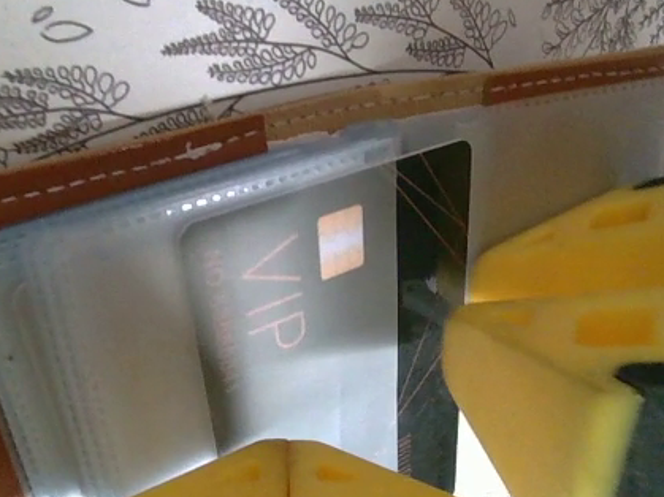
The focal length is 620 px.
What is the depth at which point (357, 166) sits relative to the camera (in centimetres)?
9.9

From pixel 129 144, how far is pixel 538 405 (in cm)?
6.6

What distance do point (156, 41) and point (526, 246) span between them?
0.077 metres

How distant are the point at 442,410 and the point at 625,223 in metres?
0.051

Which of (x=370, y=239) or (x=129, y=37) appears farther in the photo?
(x=370, y=239)

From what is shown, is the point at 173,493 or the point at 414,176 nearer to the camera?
the point at 173,493

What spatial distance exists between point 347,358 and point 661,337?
0.161ft

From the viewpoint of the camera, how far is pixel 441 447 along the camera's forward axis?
13.5 centimetres

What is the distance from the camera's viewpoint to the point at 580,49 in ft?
0.459

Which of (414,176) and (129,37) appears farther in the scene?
(414,176)

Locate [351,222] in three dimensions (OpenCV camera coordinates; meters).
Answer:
(0.003, -0.004, 0.102)

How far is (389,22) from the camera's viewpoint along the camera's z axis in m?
0.106

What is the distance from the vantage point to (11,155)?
0.077 m

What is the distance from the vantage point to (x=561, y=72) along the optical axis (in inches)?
4.72

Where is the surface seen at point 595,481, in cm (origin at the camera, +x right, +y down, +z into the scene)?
(3.3, 3.0, 8.1)

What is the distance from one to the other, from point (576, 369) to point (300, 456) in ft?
0.123

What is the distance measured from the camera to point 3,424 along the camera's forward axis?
81mm

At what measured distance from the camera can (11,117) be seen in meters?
0.076

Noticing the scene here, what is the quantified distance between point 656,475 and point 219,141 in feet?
0.231

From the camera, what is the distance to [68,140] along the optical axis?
3.19 inches

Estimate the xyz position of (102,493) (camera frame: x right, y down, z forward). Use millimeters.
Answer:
(-35, 37, 92)
